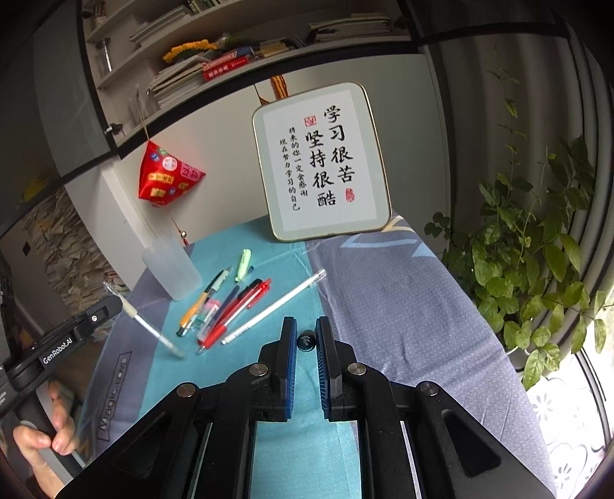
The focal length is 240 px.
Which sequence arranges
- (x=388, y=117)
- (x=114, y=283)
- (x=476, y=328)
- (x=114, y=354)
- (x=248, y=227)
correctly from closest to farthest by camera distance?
1. (x=476, y=328)
2. (x=114, y=354)
3. (x=248, y=227)
4. (x=388, y=117)
5. (x=114, y=283)

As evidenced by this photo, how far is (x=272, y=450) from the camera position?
5.84 inches

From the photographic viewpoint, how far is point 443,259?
528 millimetres

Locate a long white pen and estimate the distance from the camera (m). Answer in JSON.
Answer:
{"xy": [274, 307], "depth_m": 0.280}

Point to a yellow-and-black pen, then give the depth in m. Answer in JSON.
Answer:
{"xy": [200, 303], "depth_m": 0.324}

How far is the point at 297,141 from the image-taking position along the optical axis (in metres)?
0.337

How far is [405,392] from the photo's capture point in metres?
0.068

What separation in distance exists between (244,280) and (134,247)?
2.025 ft

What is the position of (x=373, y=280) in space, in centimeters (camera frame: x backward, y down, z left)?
(-26.8, 2.2, -8.0)

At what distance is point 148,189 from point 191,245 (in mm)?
190

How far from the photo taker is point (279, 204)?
0.375m

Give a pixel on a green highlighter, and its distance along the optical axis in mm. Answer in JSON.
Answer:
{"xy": [242, 264], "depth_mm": 359}

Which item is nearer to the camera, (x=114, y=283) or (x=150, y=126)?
(x=150, y=126)

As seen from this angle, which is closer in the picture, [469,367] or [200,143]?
[469,367]

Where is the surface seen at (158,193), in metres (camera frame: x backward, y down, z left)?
(-0.515, -0.179, 0.383)

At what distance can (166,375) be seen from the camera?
0.789ft

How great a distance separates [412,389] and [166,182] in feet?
2.154

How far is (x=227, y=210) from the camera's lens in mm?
708

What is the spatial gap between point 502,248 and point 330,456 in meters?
0.454

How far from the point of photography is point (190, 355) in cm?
25.9
